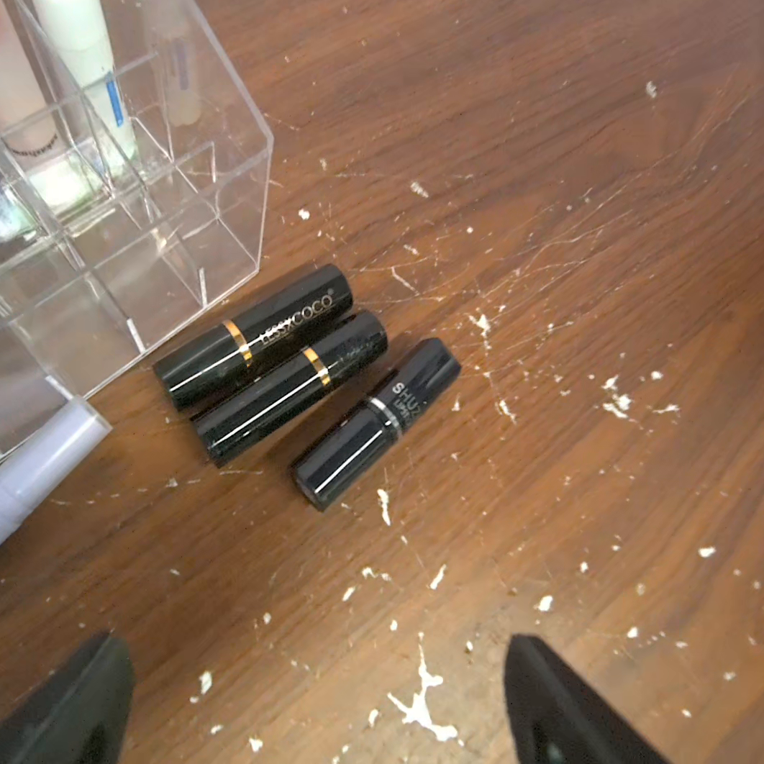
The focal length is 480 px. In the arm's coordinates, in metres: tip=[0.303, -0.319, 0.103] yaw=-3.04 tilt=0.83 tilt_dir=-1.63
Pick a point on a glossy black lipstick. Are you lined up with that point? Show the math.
Glossy black lipstick: pixel (260, 337)
Spot straight below the gripper: (269, 607)
Offset right in the image ≈ -0.008 m
Offset up in the image ≈ 0.089 m
Image right, in the arm's axes = (cos(yaw), sin(yaw)) = (cos(-3.04), sin(-3.04)) = (-0.995, -0.101)
Image up, in the arm's axes = (-sin(yaw), cos(yaw)) = (0.101, -0.995)
Move = offset right * image right + offset up * image up = -0.008 * (-0.995, -0.101) + 0.089 * (0.101, -0.995) = (0.017, -0.088) m
Target = tip + move = (0.303, -0.319) + (0.017, -0.088) = (0.320, -0.407) m
Distance to move = sqrt(0.017^2 + (-0.088)^2) = 0.090 m
Lined up (within 0.02 m)? 0.090 >= 0.02, so no
